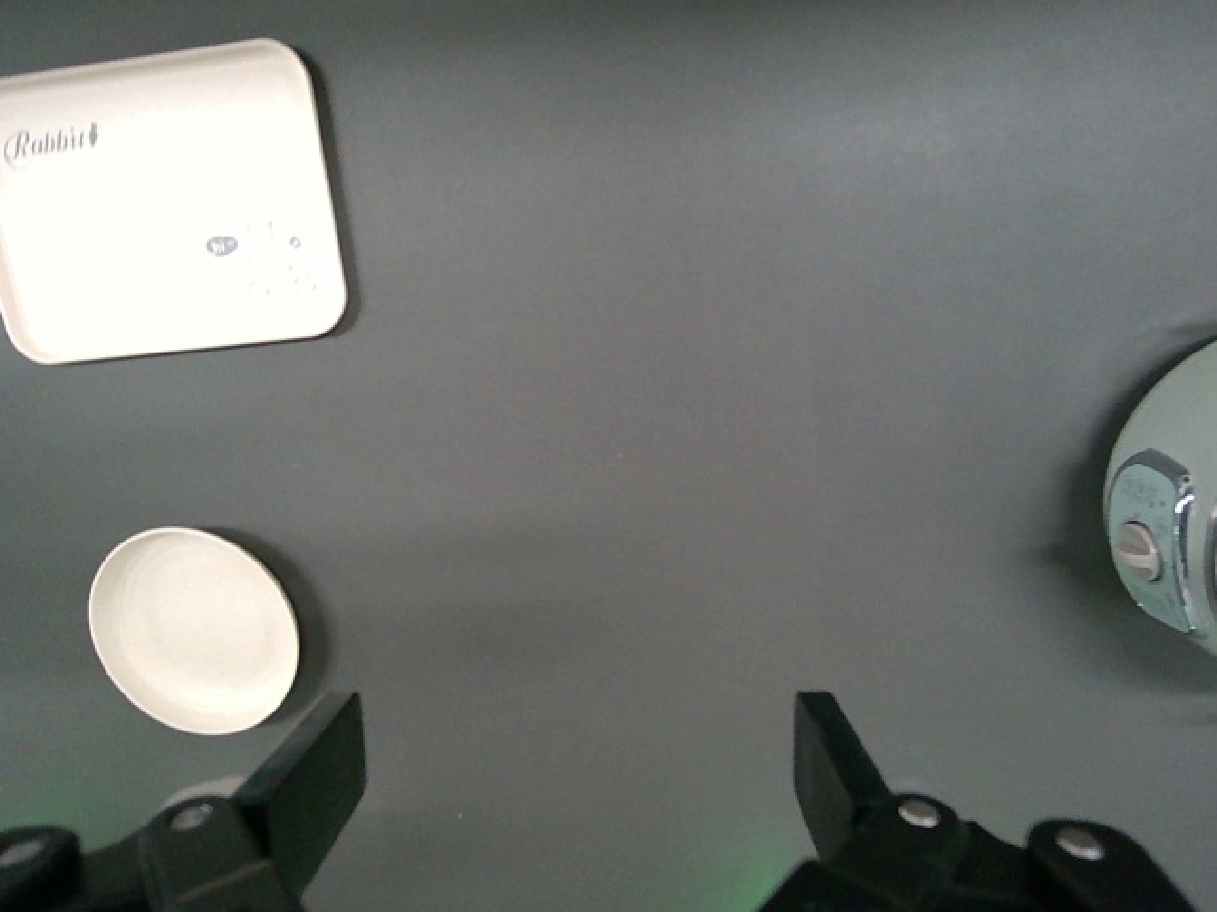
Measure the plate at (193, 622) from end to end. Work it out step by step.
Actual span ≈ 19.1 cm
Endpoints: (92, 631), (297, 631)
Apparent span = 297 − 92 = 205 px
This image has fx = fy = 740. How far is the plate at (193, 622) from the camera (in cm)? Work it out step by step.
Distance from the camera = focal length × actual span ÷ apparent span = 740 × 19.1 ÷ 205 = 68.9 cm
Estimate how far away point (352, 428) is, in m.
0.62
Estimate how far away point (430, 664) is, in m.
0.66
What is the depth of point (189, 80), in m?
0.56
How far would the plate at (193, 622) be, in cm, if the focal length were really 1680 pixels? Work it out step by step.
Distance from the camera = focal length × actual span ÷ apparent span = 1680 × 19.1 ÷ 205 = 156.5 cm
